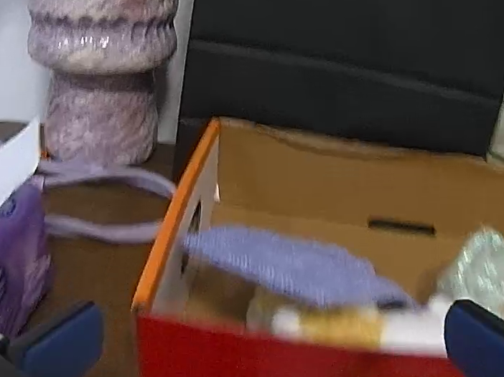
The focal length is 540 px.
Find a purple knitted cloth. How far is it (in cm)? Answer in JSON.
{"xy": [313, 273], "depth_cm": 24.8}
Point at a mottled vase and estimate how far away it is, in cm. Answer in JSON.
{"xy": [101, 8], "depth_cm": 38.4}
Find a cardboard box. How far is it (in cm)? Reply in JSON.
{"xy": [405, 208], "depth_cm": 43.0}
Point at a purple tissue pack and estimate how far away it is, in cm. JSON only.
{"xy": [1, 282], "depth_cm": 24.3}
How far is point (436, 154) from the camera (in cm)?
41.3
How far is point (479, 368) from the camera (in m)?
0.117
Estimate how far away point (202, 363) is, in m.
0.214
